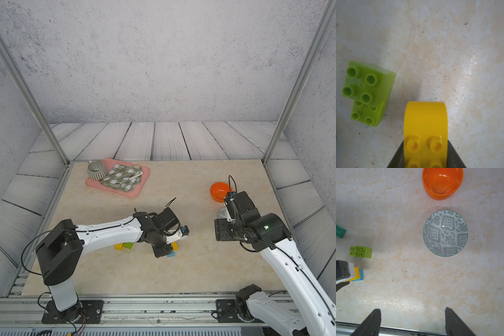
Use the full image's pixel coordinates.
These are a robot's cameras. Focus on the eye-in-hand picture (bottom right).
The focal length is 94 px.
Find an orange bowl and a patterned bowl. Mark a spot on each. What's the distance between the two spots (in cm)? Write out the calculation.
Orange bowl: pixel (442, 181), depth ≈ 28.5 cm
Patterned bowl: pixel (445, 233), depth ≈ 28.1 cm
Gap across the image ≈ 14.8 cm
Depth gap = 28.5 − 28.1 = 0.4 cm
Straight-line distance = √(gap across the image² + depth gap²) = √(14.8² + 0.4²) = 14.8 cm
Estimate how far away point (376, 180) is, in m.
0.318
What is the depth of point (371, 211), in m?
0.316
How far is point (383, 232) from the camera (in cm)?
31.1
